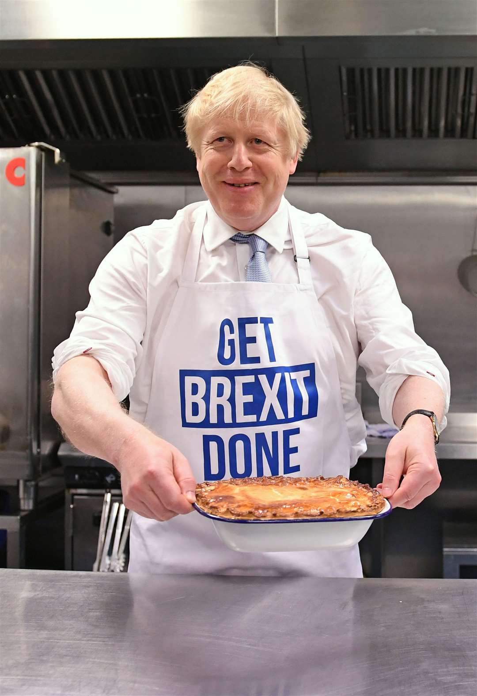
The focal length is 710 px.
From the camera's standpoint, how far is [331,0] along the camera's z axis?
243 centimetres

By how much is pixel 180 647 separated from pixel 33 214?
2024 mm

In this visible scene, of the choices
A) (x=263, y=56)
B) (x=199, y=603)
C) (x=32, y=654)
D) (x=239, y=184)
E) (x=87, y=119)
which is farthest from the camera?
(x=87, y=119)

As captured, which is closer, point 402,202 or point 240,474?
point 240,474

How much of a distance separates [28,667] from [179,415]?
70cm

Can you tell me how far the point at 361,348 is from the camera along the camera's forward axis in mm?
1689

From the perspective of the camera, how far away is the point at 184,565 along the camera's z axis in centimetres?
147

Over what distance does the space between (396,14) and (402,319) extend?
1367 millimetres

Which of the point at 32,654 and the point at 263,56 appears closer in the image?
the point at 32,654

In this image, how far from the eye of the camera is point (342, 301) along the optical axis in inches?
64.5

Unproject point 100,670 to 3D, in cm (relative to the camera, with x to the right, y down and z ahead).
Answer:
(-19, 43, 96)

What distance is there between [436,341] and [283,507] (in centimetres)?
243

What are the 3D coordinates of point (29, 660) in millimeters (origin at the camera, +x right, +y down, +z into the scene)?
(-290, 433, 986)

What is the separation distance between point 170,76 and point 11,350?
1.23 m

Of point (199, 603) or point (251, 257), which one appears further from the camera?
point (251, 257)

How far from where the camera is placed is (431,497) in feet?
9.76

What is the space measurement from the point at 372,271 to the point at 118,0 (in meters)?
1.53

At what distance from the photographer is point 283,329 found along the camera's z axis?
162 centimetres

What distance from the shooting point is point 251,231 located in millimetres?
1674

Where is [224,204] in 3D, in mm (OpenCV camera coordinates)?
(-31, -315, 1559)

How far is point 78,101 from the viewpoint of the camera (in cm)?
298

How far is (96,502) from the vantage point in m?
2.73

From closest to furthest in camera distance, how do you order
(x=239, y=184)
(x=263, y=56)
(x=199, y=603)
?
(x=199, y=603)
(x=239, y=184)
(x=263, y=56)
